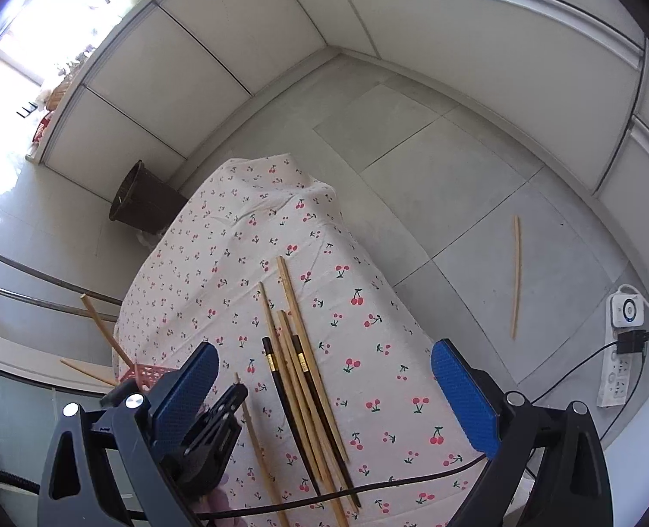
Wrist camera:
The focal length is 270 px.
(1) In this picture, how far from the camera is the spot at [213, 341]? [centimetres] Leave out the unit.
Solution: 33.7
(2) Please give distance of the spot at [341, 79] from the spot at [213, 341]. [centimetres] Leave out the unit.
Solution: 101.3
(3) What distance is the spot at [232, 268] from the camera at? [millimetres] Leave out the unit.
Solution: 356
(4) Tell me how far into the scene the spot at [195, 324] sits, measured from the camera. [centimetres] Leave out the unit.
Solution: 36.4
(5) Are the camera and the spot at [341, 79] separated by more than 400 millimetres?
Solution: yes
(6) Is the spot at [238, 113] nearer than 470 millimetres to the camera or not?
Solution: no
